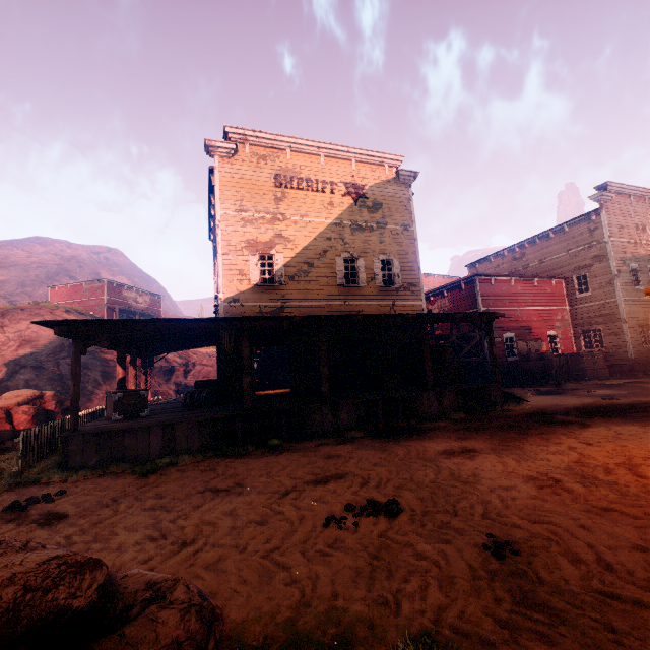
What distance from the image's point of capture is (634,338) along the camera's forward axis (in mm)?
20609

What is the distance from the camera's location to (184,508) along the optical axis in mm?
5281

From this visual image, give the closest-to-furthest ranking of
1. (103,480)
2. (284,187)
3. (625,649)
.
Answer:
(625,649), (103,480), (284,187)

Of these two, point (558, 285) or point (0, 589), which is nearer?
point (0, 589)

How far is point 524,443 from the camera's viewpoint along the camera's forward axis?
757 centimetres

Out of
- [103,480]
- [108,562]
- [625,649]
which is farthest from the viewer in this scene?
[103,480]

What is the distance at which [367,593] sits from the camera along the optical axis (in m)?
2.99

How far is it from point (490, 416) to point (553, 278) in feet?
56.1

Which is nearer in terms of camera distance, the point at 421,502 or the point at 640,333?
the point at 421,502

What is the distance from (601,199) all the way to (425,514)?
86.3ft

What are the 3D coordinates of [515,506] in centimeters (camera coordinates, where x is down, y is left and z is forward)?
(251, -264, 451)

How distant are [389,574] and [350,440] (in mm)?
5942

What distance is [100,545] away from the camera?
427 centimetres

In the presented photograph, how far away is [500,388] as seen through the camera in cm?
1266

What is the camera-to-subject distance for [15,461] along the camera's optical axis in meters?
8.40

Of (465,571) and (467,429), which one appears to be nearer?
(465,571)

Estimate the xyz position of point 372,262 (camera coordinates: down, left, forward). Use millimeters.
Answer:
(-3090, -2336, 16078)

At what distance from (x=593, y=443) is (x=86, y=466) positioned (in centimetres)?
1183

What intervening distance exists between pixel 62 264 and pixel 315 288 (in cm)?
7884

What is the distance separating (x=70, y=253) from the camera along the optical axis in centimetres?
7531

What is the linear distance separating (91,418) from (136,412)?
6.45 meters

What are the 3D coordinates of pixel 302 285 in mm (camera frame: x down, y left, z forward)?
(-1766, 1032, 14680)

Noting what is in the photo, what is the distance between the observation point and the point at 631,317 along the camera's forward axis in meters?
20.8
